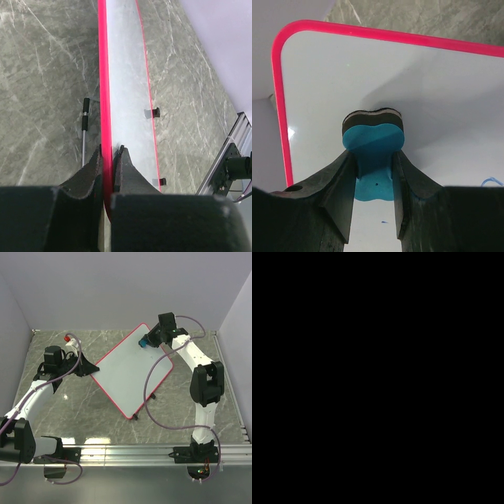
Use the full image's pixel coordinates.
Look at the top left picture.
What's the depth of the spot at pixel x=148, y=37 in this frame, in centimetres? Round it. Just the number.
53
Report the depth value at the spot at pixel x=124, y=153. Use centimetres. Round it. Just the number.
13
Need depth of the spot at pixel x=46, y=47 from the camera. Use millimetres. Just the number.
349
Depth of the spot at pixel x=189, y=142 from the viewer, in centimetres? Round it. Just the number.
54
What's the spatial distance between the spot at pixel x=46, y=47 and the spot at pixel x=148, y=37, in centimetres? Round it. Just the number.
29
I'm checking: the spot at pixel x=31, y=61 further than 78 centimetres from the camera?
No.
